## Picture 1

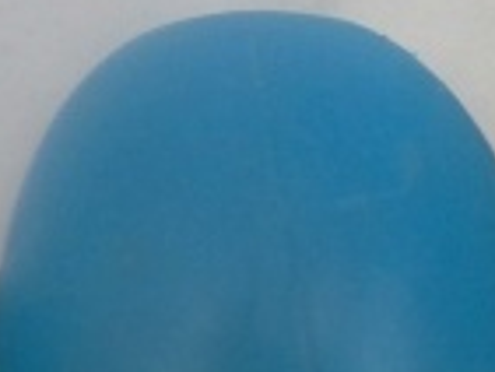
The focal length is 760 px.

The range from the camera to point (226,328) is 7 cm.
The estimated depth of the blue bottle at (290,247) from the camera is 7 cm.
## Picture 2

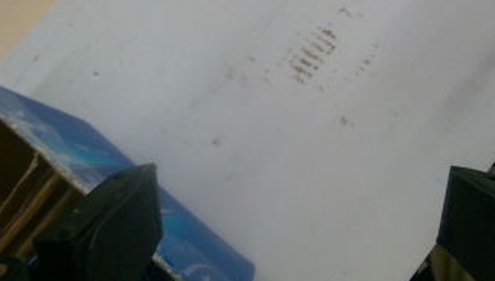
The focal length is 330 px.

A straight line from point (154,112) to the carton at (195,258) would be 19 cm long.
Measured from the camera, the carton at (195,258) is 23 cm away.
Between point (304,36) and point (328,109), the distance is 9 cm.
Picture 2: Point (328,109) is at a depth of 37 cm.
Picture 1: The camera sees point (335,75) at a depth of 9 cm.
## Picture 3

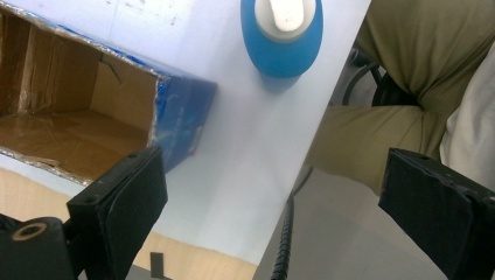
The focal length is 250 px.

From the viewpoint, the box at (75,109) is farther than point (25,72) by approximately 7 cm.
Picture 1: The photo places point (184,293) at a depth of 7 cm.
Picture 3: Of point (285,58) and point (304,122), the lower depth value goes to point (285,58).
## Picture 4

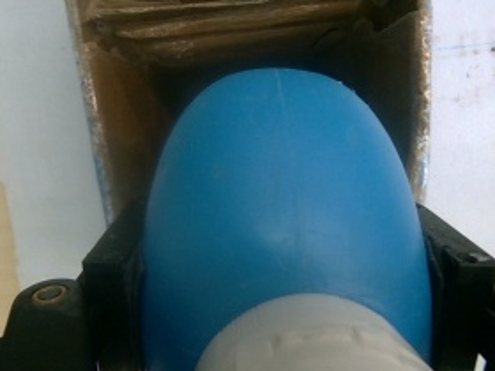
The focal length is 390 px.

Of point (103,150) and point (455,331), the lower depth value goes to point (455,331).
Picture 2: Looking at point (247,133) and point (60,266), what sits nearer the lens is point (60,266).
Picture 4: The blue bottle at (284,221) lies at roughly 7 cm from the camera.
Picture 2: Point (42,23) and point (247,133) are 26 cm apart.
